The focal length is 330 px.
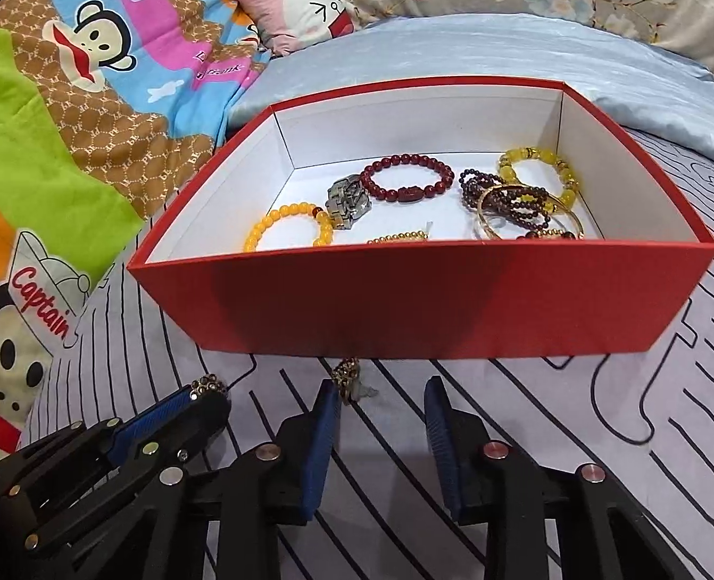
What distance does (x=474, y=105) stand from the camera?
0.20 meters

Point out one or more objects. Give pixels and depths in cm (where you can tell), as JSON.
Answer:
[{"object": "red box", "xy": [408, 297], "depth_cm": 10.1}, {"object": "striped sheet", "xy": [647, 430], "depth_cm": 8.5}, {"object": "silver watch", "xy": [348, 205], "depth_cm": 20.0}, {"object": "gold bangle", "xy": [528, 217]}, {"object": "light blue cloth", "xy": [488, 52], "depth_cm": 37.6}, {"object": "earring", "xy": [208, 384], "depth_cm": 14.1}]

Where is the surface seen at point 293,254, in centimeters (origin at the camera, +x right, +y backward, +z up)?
(-1.8, -9.3, 1.0)

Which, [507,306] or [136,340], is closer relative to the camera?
[507,306]

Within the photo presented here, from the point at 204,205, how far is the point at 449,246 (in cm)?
14.5

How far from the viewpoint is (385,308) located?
108 millimetres

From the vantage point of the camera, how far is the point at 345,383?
0.13m

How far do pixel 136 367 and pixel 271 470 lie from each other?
6.05 inches

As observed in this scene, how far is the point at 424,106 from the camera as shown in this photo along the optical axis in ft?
0.70

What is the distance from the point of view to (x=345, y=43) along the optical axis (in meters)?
0.62

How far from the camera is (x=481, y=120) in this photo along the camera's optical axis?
21.1 centimetres

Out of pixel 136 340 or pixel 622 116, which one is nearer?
pixel 136 340

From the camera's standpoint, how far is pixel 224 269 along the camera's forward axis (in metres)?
0.10

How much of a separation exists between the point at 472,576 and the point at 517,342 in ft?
0.29

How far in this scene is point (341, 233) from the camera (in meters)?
0.20

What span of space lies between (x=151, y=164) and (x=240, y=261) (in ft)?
1.34

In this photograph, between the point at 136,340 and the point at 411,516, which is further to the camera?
the point at 136,340

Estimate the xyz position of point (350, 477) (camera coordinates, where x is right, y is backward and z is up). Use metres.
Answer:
(-0.003, -0.110, -0.070)
